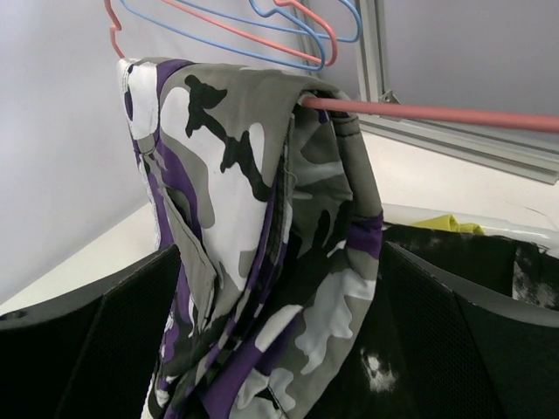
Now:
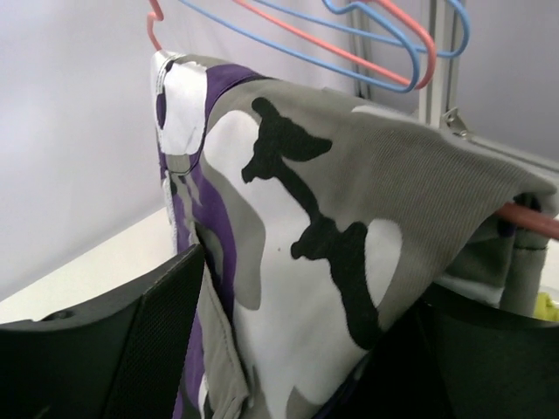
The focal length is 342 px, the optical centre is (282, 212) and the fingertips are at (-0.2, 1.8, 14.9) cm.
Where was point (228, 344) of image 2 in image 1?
[200, 253]
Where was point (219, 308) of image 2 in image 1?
[192, 236]
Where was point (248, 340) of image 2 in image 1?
[213, 247]
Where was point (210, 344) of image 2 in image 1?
[190, 265]
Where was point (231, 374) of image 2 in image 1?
[205, 270]
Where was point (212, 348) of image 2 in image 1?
[191, 266]
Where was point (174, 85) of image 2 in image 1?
[135, 81]
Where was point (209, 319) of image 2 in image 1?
[186, 249]
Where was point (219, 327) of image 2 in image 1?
[193, 248]
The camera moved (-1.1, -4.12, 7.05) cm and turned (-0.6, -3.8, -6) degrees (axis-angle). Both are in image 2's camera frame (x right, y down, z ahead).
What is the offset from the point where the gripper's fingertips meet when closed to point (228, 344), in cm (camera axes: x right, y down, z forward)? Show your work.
In image 1: (200, 253)
Lens distortion: small
With the camera's turn undone = (200, 253) rotated by (0.6, 3.8, 6) degrees = (220, 241)
Disparity in y = 241 − 344 = -103 px
Pixels from centre = 241 − 212 = 29 px
Depth = (focal length × move down − pixels from centre × move ahead) / disparity = (342 × (-4.12) − 29 × 7.05) / (-103) = (-1409.04 − 204.45) / (-103) = -1613.49 / (-103) = 15.7 cm
Right of the camera = (x − centre x) × depth / focal length = (228 − 282) × 15.7 / 342 = -2.5 cm
Down from the camera = (y − centre y) × depth / focal length = (344 − 212) × 15.7 / 342 = 6.1 cm
From the fingertips = (right, down, depth) − fingertips = (-2.5, 6.1, 15.7) − (-0.2, 1.8, 14.9) = (-2.3, 4.3, 0.8) cm
If I closed now, would that point be between the fingertips? no
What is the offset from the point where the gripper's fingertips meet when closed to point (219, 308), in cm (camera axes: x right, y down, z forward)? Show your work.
In image 1: (192, 236)
Lens distortion: small
With the camera's turn undone = (192, 236) rotated by (0.6, 3.8, 6) degrees = (214, 224)
Disparity in y = 224 − 308 = -84 px
Pixels from centre = 224 − 212 = 12 px
Depth = (focal length × move down − pixels from centre × move ahead) / disparity = (342 × (-4.12) − 12 × 7.05) / (-84) = (-1409.04 − 84.6) / (-84) = -1493.64 / (-84) = 17.8 cm
Right of the camera = (x − centre x) × depth / focal length = (219 − 282) × 17.8 / 342 = -3.3 cm
Down from the camera = (y − centre y) × depth / focal length = (308 − 212) × 17.8 / 342 = 5.0 cm
From the fingertips = (right, down, depth) − fingertips = (-3.3, 5.0, 17.8) − (-0.2, 1.8, 14.9) = (-3.1, 3.2, 2.9) cm
If I closed now, would that point be between the fingertips? no
